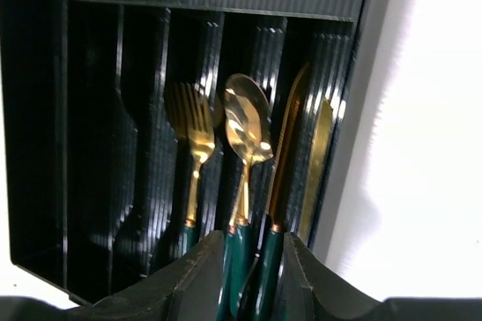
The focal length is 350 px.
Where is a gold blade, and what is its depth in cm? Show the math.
Position in the image: (296, 100)
Edges: (272, 221), (300, 70)
Apparent size = √((300 − 272)² + (221 − 70)²) = 154 px
Physical size ≈ 10.3 cm
Depth = focal length × physical size ÷ apparent size = 350 × 10.3 ÷ 154 = 23.4 cm
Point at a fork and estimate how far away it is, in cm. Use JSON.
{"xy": [189, 105], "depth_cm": 25.1}
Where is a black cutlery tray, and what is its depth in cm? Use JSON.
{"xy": [100, 164], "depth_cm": 30.5}
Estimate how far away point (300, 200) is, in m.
0.24
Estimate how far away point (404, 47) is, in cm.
20.3
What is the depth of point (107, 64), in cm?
28.0
